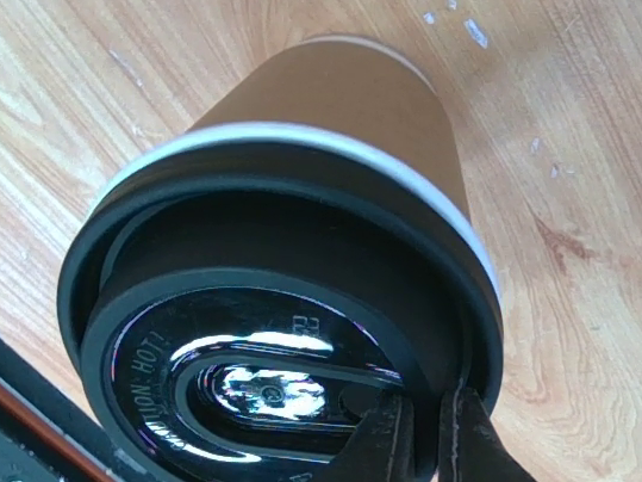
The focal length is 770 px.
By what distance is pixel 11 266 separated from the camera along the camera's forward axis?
0.944 ft

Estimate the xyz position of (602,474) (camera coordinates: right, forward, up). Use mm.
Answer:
(116, 297, -96)

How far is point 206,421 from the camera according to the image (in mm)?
154

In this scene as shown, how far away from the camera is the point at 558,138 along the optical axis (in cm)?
22.6

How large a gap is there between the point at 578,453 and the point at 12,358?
23.0 cm

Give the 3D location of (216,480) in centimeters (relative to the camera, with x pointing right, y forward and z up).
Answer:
(-2.2, 16.4, -5.1)

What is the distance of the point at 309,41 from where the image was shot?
22.3 centimetres

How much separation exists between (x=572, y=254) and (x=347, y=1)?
4.18 inches

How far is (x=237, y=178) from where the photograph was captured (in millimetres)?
130

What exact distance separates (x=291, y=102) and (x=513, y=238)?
116 mm

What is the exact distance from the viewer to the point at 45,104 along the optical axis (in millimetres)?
250

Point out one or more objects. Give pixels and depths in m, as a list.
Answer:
- takeout coffee (332, 116): 0.149 m

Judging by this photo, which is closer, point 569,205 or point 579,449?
point 569,205

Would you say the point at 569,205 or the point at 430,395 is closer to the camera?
the point at 430,395

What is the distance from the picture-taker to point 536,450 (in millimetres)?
296

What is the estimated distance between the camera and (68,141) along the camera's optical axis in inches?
10.09

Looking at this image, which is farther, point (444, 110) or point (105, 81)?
point (105, 81)

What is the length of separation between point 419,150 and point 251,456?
71 mm
